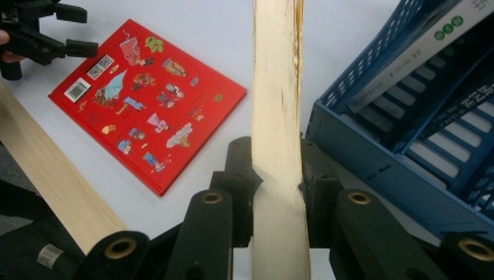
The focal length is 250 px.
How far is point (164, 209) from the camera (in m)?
0.306
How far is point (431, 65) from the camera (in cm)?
32.7
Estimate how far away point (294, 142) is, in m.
0.082
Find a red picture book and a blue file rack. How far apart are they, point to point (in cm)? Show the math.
Red picture book: at (142, 96), depth ≈ 35.4 cm
Blue file rack: at (438, 167), depth ≈ 28.4 cm
Gap in the image plane ≈ 37.4 cm
Depth gap = 35.4 - 28.4 = 7.0 cm
Straight-line distance = √(gap in the image plane² + depth gap²) = √(37.4² + 7.0²) = 38.0 cm
